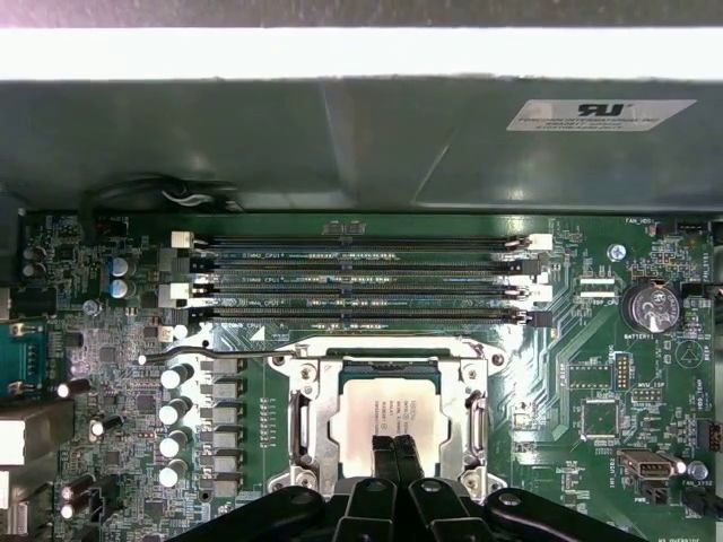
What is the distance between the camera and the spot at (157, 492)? Around 19.1 centimeters
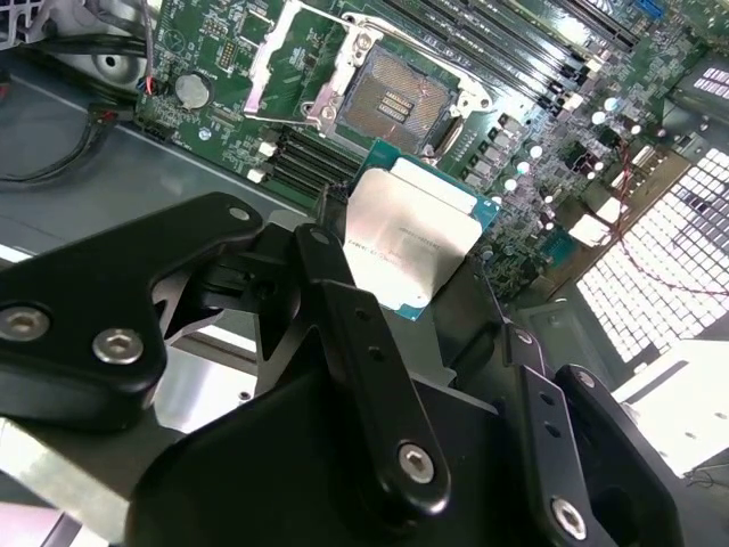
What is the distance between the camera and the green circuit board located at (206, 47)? Around 26.1 centimeters
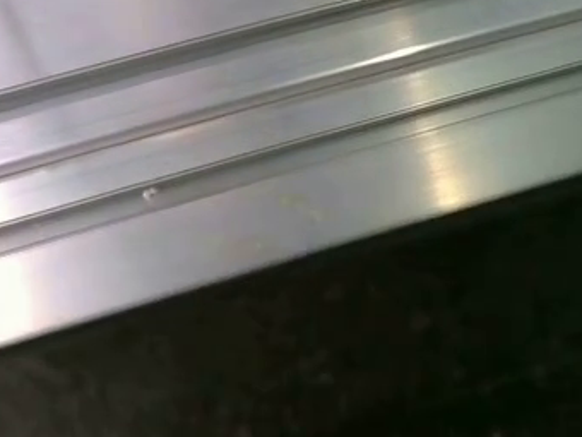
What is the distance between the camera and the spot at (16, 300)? Around 19.9 centimeters
